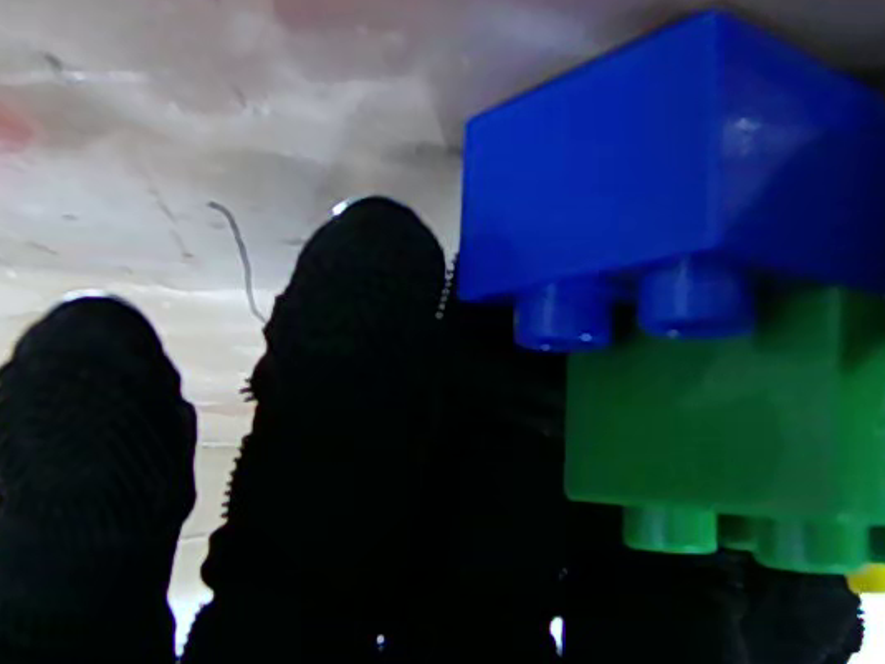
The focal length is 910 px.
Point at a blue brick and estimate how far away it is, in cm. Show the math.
Pixel: (692, 178)
Edge pixels: (670, 25), (699, 335)
Size in the image = sqrt((699 - 670)**2 + (335 - 25)**2) = 311 px
Actual size ~ 2.5 cm
Distance = focal length * actual size / size in the image = 910 * 2.5 / 311 = 7.3 cm
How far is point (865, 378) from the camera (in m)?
0.078
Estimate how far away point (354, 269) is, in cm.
9.4
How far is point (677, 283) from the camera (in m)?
0.073
